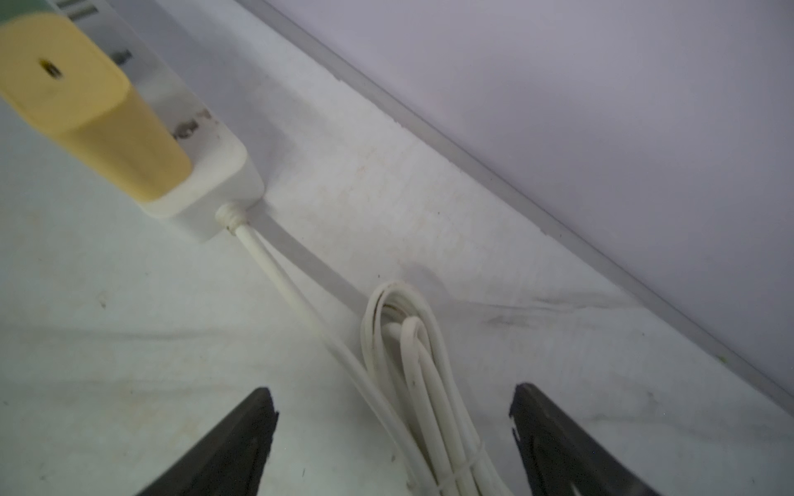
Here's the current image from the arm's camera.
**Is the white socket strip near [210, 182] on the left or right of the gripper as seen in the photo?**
Left.

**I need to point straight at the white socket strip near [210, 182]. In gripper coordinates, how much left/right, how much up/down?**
Left: 7.9 cm, up: 5.7 cm.

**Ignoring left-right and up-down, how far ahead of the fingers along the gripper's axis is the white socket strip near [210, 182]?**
~5.4 cm.

